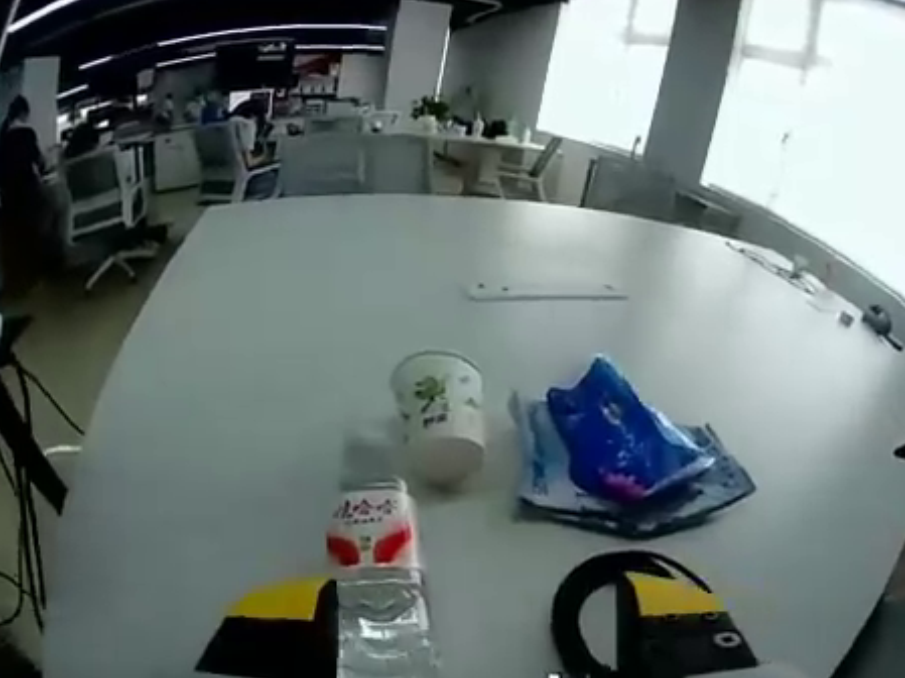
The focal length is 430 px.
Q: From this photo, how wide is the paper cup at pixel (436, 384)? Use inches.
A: Approx. 2.2 in.
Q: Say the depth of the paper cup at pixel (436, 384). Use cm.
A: Approx. 29.1 cm.
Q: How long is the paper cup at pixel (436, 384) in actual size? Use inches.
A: Approx. 3.8 in.
